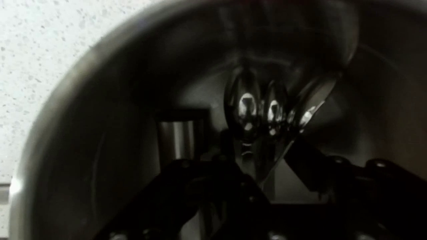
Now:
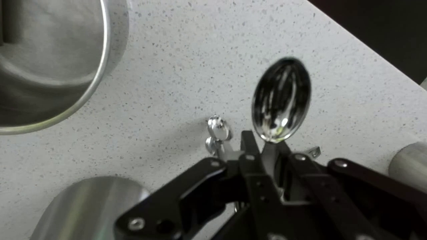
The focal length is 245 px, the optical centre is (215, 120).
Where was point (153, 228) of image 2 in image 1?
on the gripper
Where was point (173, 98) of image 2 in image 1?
out of view
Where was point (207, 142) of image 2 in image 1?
out of view
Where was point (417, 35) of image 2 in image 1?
out of view
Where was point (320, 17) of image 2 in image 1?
out of view
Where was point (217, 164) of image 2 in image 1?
on the gripper
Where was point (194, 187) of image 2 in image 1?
on the gripper
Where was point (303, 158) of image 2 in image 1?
on the gripper
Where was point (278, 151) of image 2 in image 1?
on the gripper
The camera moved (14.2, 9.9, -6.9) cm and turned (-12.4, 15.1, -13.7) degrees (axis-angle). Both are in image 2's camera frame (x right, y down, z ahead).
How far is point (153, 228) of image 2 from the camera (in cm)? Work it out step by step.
In image 1: it moves with the camera, so can't triangulate
Estimated depth: about 8.2 cm
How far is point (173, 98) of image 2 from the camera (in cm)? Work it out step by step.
In image 1: out of view, so can't triangulate
Estimated depth: about 29.7 cm
